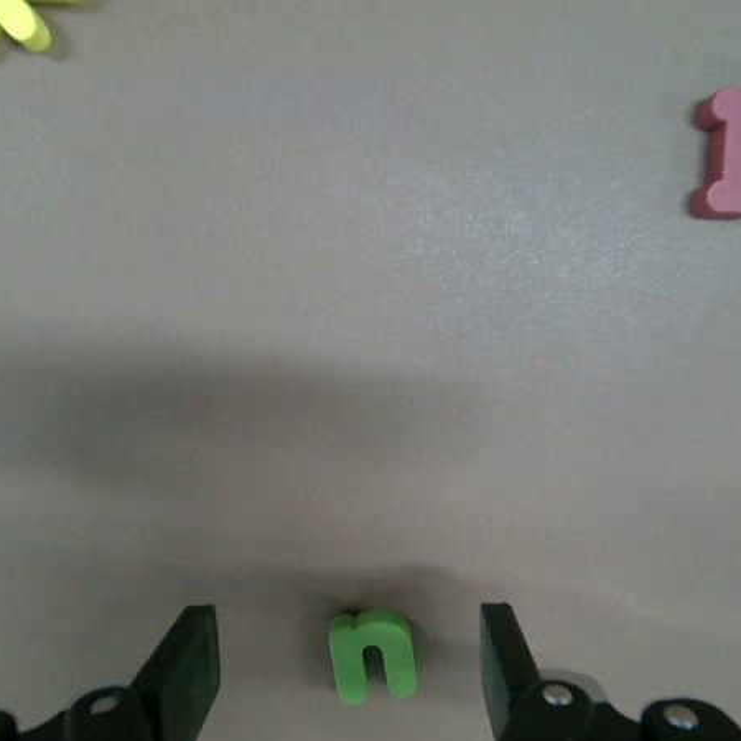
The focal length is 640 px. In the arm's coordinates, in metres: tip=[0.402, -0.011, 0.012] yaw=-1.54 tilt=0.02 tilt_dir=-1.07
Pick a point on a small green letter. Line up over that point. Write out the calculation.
Small green letter: pixel (372, 626)
Where the gripper would land: (351, 596)
Gap right in the picture ~ 0.006 m
Gap up in the picture ~ -0.005 m
Picture right, in the arm's axes = (cos(yaw), sin(yaw)) = (cos(-1.54), sin(-1.54)) = (0.031, -1.000)
Picture up, in the arm's axes = (-sin(yaw), cos(yaw)) = (1.000, 0.031)
Move = gap right * picture right + gap up * picture up = 0.006 * (0.031, -1.000) + (-0.005) * (1.000, 0.031) = (-0.005, -0.006) m
New position = tip + move = (0.402, -0.011) + (-0.005, -0.006) = (0.397, -0.017) m
Distance to move = sqrt((-0.005)**2 + (-0.006)**2) = 0.008 m
Lined up before the move (within 0.02 m)? 0.008 < 0.02, so yes
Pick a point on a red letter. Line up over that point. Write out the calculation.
Red letter: pixel (733, 152)
Where the gripper would land: (351, 596)
Gap right in the picture ~ 0.102 m
Gap up in the picture ~ 0.122 m
Picture right, in the arm's axes = (cos(yaw), sin(yaw)) = (cos(-1.54), sin(-1.54)) = (0.031, -1.000)
Picture up, in the arm's axes = (-sin(yaw), cos(yaw)) = (1.000, 0.031)
Move = gap right * picture right + gap up * picture up = 0.102 * (0.031, -1.000) + 0.122 * (1.000, 0.031) = (0.125, -0.098) m
New position = tip + move = (0.402, -0.011) + (0.125, -0.098) = (0.527, -0.109) m
Distance to move = sqrt(0.125**2 + (-0.098)**2) = 0.159 m
Lined up before the move (within 0.02 m)? 0.159 >= 0.02, so no
